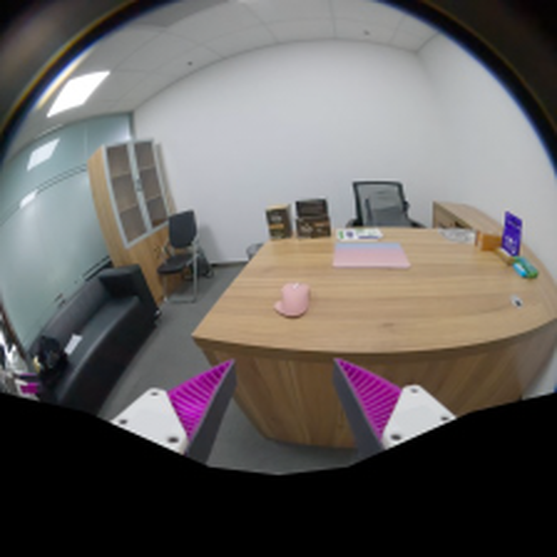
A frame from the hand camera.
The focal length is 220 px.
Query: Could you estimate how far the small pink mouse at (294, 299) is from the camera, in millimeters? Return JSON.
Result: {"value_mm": 516}
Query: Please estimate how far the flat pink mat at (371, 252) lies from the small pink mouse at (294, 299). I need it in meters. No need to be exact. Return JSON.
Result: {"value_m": 0.39}
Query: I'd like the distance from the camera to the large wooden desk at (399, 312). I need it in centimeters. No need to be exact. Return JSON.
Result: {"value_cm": 45}
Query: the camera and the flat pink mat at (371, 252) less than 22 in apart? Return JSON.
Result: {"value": false}
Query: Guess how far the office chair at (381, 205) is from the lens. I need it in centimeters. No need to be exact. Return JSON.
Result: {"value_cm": 141}
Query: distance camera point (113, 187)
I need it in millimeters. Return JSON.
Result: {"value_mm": 1465}
